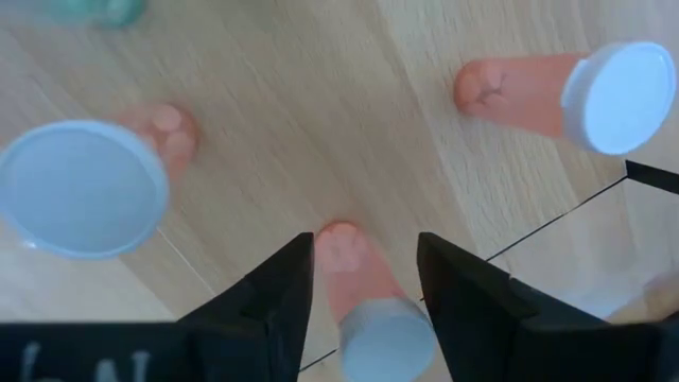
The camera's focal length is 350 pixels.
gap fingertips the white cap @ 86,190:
7.6 centimeters
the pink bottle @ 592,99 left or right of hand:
right
